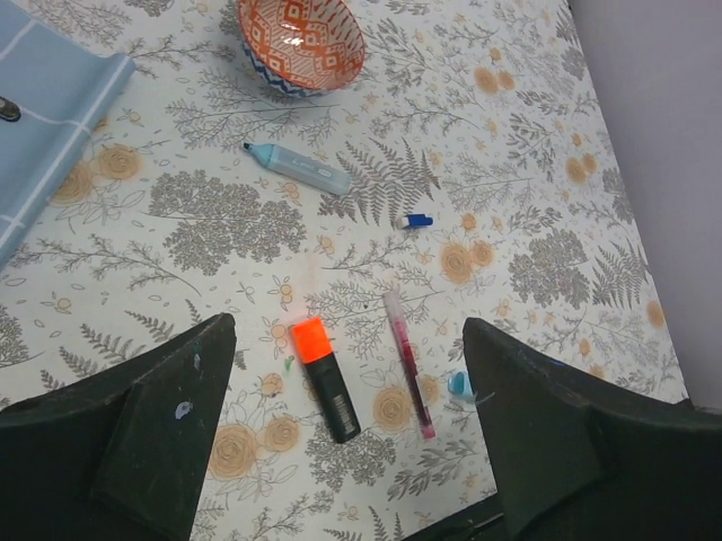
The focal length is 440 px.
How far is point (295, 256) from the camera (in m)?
0.393
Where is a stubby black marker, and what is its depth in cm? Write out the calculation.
Position in the image: (314, 348)
Edge pixels: (304, 322), (349, 439)
Apparent span = sqrt((349 - 304)^2 + (439 - 322)^2) = 125 px
Physical span ≈ 10.3 cm
Distance from the camera = focal length * physical span / apparent span = 440 * 10.3 / 125 = 36.3 cm
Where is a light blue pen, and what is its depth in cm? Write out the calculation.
Position in the image: (276, 158)
Edge pixels: (244, 146), (350, 187)
Apparent span = sqrt((350 - 244)^2 + (187 - 146)^2) = 114 px
Physical span ≈ 10.3 cm
Distance from the camera = focal length * physical span / apparent span = 440 * 10.3 / 114 = 39.8 cm
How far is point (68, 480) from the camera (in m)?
0.064
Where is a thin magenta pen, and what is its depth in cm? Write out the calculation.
Position in the image: (392, 303)
Edge pixels: (388, 290), (431, 437)
Apparent span = sqrt((431 - 388)^2 + (437 - 290)^2) = 153 px
Physical span ≈ 14.2 cm
Distance from the camera = focal length * physical span / apparent span = 440 * 14.2 / 153 = 40.8 cm
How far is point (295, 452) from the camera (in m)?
0.354
